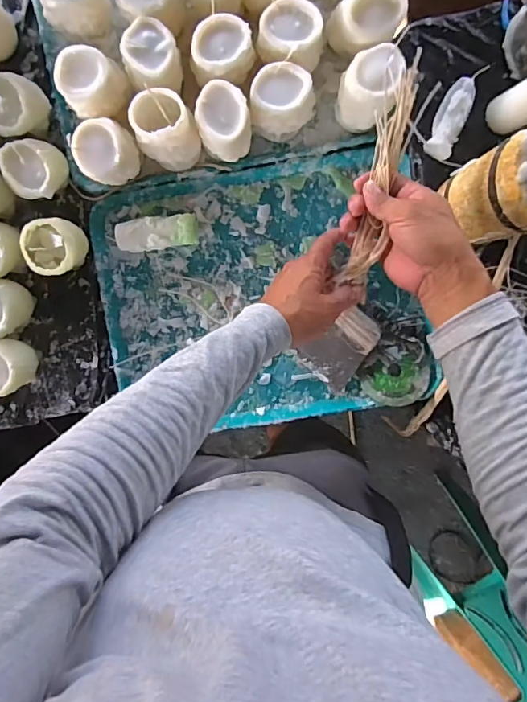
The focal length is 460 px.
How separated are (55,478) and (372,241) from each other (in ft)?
1.163

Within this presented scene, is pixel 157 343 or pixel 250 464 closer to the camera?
pixel 250 464

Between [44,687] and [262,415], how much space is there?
0.427m

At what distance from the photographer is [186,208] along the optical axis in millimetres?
610

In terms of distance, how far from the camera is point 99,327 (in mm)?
625

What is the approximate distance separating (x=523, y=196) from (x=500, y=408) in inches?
7.70

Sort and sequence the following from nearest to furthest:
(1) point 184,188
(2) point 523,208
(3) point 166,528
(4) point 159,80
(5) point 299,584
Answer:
1. (5) point 299,584
2. (3) point 166,528
3. (2) point 523,208
4. (4) point 159,80
5. (1) point 184,188

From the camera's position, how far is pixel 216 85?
485mm

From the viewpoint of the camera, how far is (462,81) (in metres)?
0.538

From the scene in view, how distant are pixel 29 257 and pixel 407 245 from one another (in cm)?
44.9

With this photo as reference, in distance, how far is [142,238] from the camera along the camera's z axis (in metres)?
0.581

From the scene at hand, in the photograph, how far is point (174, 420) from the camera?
1.236 feet

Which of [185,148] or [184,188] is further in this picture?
[184,188]

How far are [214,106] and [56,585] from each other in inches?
18.54

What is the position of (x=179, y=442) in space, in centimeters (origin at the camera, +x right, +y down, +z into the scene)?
(-7.0, 7.4, 38.2)

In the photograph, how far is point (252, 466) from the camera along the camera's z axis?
21.75 inches

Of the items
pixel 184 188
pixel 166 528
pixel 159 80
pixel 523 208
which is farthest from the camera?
pixel 184 188

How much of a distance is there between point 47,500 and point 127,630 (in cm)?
9.5

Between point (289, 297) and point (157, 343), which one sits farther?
point (157, 343)

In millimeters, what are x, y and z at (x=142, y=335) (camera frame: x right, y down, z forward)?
(-169, -23, 632)

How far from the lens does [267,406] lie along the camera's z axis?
0.656 metres

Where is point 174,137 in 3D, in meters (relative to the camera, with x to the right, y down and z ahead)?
(-0.102, -0.244, 0.498)

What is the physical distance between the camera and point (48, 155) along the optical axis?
53.7 centimetres
